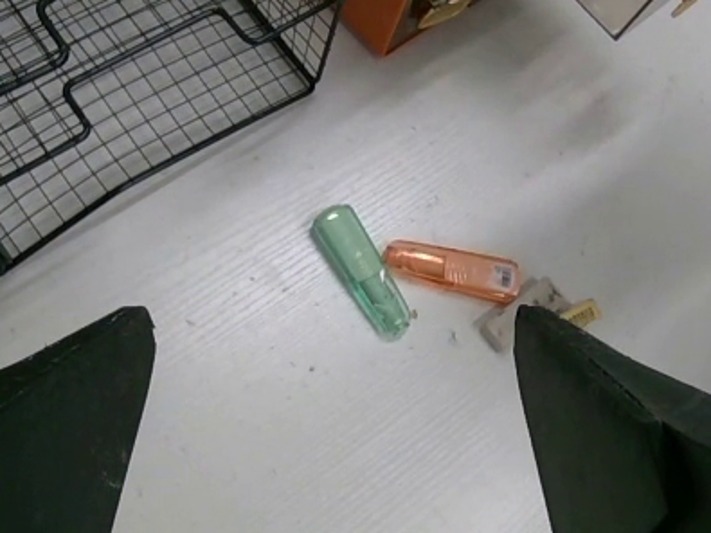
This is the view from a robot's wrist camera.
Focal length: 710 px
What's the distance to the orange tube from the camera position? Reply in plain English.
The camera is 42.7 cm from the orange tube.
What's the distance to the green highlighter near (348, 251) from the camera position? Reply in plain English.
The camera is 41.7 cm from the green highlighter near (348, 251).
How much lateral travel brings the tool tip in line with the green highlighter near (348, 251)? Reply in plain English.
From here, 0.2 cm right.
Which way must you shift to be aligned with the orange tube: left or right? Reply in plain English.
Should be right.
